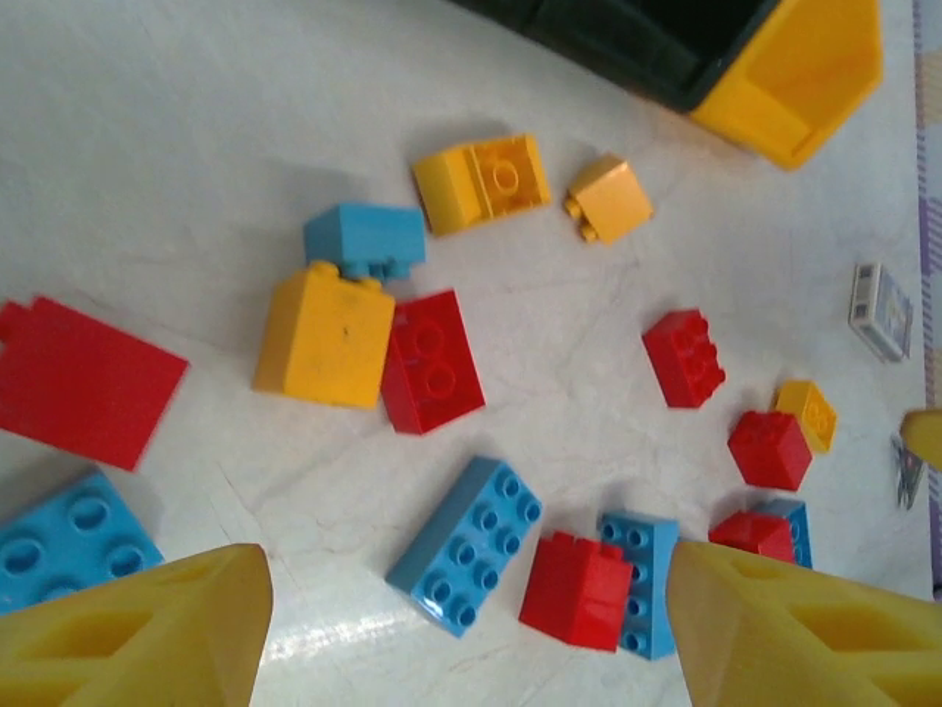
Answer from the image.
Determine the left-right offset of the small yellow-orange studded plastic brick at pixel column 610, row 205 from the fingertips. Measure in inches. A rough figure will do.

right by 3 inches

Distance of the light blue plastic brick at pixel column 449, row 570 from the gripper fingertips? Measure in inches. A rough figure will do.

5 inches

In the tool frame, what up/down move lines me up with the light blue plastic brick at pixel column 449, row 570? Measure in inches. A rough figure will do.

down by 4 inches

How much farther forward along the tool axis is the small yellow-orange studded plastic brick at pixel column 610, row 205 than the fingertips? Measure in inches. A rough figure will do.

8 inches

